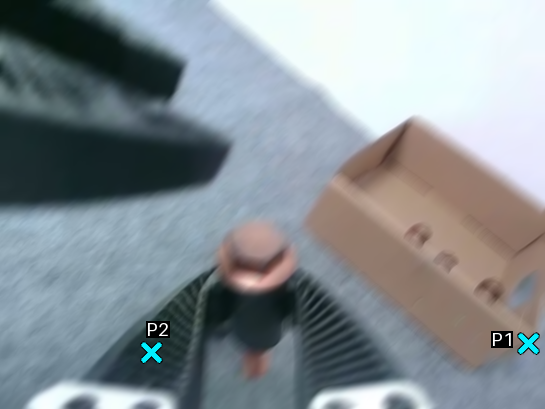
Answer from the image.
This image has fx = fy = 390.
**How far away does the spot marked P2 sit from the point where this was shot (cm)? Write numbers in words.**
Nine centimetres.

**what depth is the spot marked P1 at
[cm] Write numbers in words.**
Twenty-seven centimetres.

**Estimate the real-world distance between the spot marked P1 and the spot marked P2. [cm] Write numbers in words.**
Twenty-nine centimetres.

